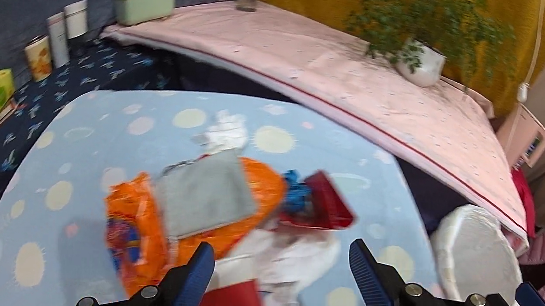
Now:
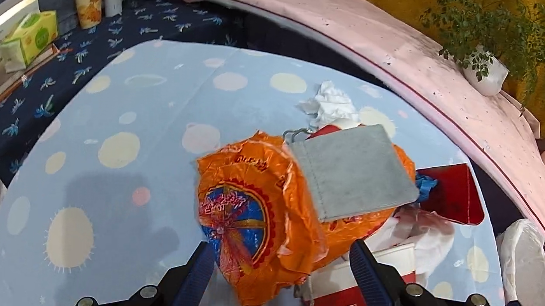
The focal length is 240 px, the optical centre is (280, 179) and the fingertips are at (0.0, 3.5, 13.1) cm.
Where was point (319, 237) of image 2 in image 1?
[166, 250]
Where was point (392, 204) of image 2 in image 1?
[232, 219]
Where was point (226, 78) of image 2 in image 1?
[138, 123]
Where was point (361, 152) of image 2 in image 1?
[212, 177]
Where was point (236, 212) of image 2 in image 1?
[124, 236]
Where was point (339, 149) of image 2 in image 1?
[193, 178]
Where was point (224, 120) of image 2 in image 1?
[131, 162]
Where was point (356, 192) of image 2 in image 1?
[202, 211]
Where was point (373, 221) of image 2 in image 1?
[230, 235]
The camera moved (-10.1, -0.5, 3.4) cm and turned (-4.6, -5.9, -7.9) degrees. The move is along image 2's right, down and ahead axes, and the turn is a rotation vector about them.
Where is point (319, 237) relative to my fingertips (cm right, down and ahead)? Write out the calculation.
Match in image 1: (166, 250)
Lens distortion: too large to triangulate
Estimated depth ≈ 13.8 cm
Right of the camera = (x - centre x) × depth / focal length = (319 - 280) × 13.8 / 240 = 2.2 cm
Down from the camera = (y - centre y) × depth / focal length = (237 - 179) × 13.8 / 240 = 3.3 cm
From the fingertips = (right, down, depth) - fingertips = (2.2, 3.3, 13.8) - (0.0, 3.5, 13.1) = (2.2, -0.2, 0.7) cm
Between the fingers? maybe
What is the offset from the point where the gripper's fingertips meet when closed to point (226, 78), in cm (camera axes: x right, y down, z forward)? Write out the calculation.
Match in image 1: (138, 123)
Lens distortion: too large to triangulate
Estimated depth ≈ 30.3 cm
Right of the camera ≈ -7.5 cm
Down from the camera ≈ -14.0 cm
From the fingertips = (right, down, depth) - fingertips = (-7.5, -14.0, 30.3) - (0.0, 3.5, 13.1) = (-7.5, -17.5, 17.2) cm
Between the fingers? no
